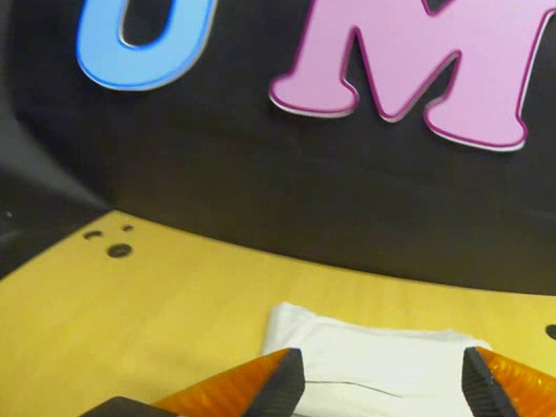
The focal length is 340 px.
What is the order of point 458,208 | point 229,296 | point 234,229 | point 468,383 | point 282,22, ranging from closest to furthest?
1. point 468,383
2. point 282,22
3. point 458,208
4. point 229,296
5. point 234,229

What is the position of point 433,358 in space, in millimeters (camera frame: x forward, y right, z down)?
(401, 206, 251)

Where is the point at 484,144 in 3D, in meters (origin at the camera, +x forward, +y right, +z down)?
(0.387, 0.275, -0.102)

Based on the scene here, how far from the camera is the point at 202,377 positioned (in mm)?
381

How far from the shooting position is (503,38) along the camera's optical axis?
30.4 cm

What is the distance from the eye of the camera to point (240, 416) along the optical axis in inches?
3.61

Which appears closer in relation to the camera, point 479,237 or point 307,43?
point 307,43

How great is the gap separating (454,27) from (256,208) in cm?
43.8

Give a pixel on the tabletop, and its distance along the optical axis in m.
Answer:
[155,321], 0.470 m

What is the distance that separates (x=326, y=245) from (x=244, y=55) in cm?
37.8

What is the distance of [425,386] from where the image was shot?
14.02 inches

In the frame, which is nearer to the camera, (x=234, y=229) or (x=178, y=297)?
(x=178, y=297)

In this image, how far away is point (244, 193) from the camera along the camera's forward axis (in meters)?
0.567

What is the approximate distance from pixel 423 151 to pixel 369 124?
87mm

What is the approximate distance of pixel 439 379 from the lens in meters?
0.361

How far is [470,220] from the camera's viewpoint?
18.21 inches

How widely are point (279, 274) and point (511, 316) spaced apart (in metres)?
0.445

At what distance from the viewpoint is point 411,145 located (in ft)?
1.392

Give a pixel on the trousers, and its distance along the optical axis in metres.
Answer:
(375, 380), 0.376 metres
